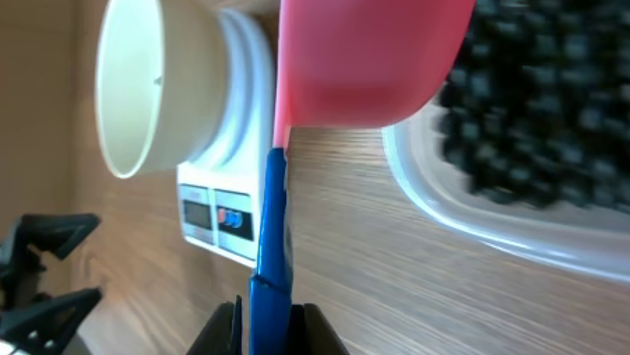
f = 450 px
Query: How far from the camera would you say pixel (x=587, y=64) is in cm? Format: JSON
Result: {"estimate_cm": 15}
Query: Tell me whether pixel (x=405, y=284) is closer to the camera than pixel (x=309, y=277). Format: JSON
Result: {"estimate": true}
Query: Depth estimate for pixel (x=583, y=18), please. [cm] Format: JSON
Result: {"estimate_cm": 15}
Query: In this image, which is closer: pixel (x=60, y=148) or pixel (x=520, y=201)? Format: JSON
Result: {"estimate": "pixel (x=520, y=201)"}
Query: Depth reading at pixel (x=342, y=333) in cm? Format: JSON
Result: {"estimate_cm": 32}
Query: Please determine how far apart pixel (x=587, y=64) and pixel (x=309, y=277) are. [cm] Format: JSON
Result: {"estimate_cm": 24}
